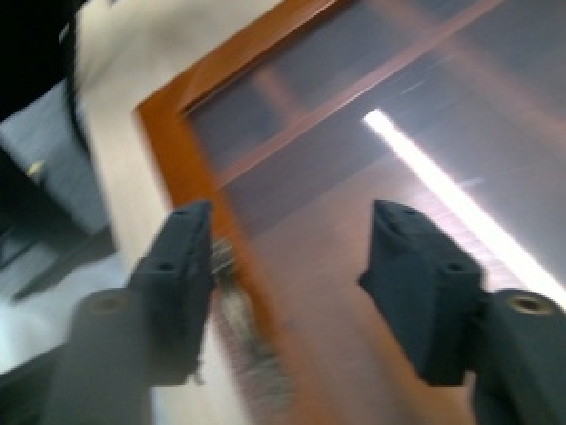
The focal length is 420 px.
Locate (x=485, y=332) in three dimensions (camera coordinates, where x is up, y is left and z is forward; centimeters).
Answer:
(-2.0, -3.3, 7.0)

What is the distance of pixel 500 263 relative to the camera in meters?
0.176

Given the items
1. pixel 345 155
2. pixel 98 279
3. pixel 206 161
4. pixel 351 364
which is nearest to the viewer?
pixel 351 364

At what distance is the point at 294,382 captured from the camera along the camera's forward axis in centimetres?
17.9

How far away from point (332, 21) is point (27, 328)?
1.013 ft

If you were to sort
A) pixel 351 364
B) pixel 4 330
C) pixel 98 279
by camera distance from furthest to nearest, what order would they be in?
pixel 98 279, pixel 4 330, pixel 351 364

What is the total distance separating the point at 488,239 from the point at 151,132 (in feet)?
0.660

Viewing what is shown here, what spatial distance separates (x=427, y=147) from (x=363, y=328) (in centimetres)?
9.4

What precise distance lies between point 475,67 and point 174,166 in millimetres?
173

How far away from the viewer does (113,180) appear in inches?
11.10

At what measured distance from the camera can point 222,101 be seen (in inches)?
10.44

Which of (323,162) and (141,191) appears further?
(141,191)

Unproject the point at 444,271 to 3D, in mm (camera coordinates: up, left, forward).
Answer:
(-10, -27, 72)

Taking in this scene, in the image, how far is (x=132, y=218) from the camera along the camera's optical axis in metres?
0.261

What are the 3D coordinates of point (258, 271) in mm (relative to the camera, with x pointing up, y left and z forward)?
(-29, 13, 207)

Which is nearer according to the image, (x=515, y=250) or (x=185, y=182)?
(x=515, y=250)

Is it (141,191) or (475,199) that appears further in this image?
(141,191)

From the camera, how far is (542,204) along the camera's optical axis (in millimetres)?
181

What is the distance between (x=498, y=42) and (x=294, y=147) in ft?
0.389

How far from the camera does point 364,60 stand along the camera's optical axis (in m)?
0.246

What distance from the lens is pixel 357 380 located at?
17.2 cm

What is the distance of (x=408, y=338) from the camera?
84 millimetres

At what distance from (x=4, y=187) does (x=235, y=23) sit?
293 mm
